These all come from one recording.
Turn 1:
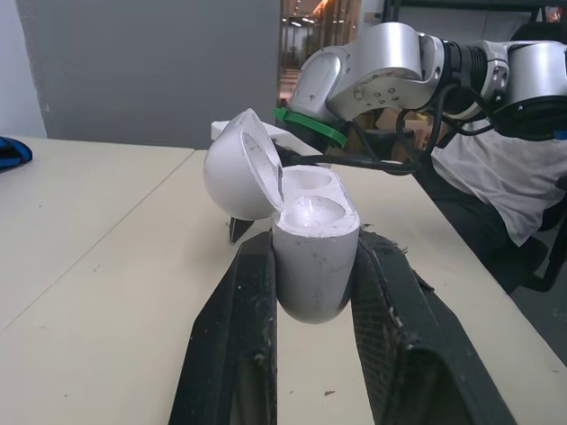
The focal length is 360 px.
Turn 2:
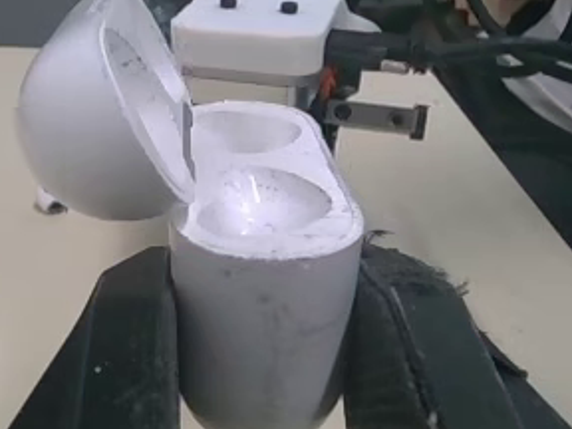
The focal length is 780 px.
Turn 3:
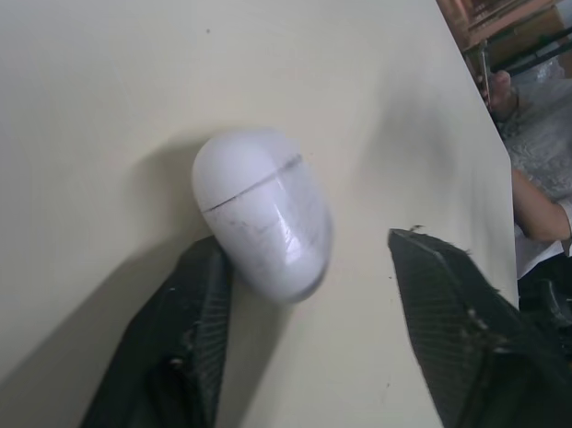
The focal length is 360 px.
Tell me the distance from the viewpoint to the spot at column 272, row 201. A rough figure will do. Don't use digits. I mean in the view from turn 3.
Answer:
three inches
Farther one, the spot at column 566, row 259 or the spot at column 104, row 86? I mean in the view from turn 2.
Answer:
the spot at column 566, row 259
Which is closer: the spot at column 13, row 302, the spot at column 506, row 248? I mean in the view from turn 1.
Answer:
the spot at column 13, row 302
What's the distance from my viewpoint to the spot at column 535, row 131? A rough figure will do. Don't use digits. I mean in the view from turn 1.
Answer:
twelve inches
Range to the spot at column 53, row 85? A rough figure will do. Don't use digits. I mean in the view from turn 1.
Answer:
thirty inches
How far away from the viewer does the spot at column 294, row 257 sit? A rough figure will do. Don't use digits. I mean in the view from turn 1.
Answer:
three inches
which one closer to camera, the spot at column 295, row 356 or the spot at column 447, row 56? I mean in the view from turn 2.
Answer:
the spot at column 295, row 356
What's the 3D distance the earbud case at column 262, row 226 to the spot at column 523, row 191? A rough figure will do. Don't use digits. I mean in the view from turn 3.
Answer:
forty-two inches
